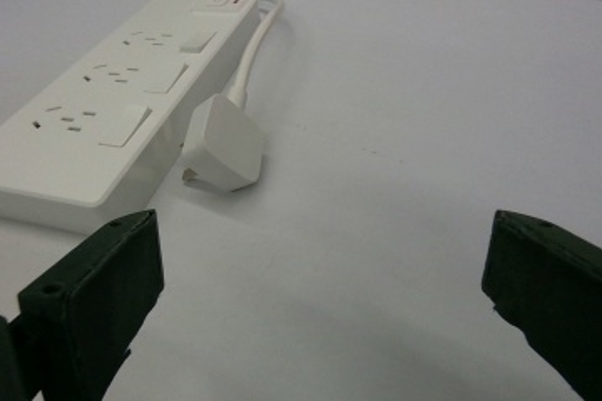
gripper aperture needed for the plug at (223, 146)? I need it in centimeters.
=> approximately 3.7 cm
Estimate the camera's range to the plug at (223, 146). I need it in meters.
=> approximately 0.161 m
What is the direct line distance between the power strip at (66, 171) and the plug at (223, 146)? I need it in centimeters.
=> approximately 7.1 cm
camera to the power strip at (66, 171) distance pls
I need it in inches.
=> approximately 6.3 in
